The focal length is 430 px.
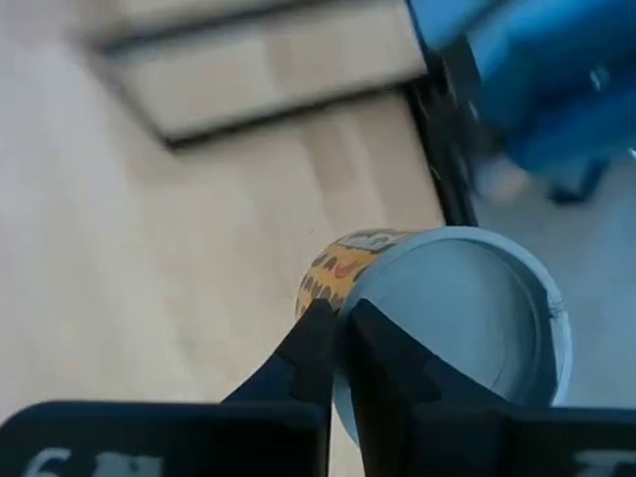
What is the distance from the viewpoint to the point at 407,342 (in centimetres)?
8.0

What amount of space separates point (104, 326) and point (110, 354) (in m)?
0.022

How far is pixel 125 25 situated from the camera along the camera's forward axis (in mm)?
329

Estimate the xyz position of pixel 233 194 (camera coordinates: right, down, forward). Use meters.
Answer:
(-0.068, -0.036, 0.342)

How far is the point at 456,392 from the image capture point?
6.2 cm

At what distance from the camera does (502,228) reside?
388 millimetres

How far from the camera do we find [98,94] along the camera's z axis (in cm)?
32.4

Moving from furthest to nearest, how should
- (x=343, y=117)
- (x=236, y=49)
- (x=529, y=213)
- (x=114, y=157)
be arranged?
(x=529, y=213), (x=343, y=117), (x=114, y=157), (x=236, y=49)

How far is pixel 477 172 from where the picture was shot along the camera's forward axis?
0.364m

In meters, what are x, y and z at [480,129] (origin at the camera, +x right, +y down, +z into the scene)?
(0.125, -0.085, 0.339)

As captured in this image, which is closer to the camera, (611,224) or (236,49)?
(236,49)

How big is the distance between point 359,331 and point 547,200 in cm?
139.6

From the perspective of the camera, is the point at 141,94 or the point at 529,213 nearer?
the point at 141,94

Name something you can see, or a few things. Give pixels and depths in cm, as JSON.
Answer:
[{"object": "can", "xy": [451, 318], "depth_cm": 12.6}]

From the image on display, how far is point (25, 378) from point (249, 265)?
19.0 cm

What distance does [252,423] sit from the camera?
0.034m

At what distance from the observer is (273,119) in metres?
0.349

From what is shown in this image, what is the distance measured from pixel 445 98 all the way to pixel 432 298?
9.67 inches
